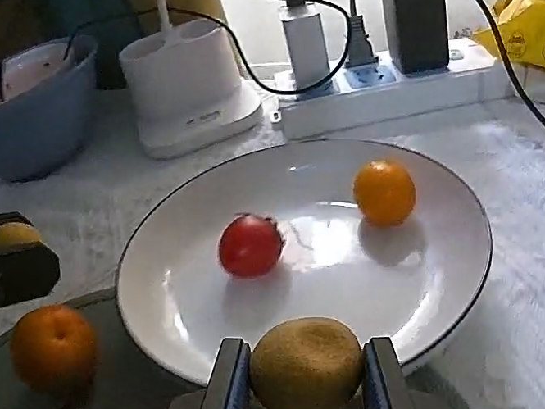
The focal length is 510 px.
Depth of the orange at x=382, y=184 from the viewer in m? Digits only.
Answer: 0.254
What's the range from the camera to the white plate at x=409, y=280 in m? Digits only.
Answer: 0.231
Does the red tomato have a width larger than 0.01 m?
Answer: yes
Before the grasp: does the orange at x=382, y=184 fit within a 0.02 m grip aperture?
Answer: no
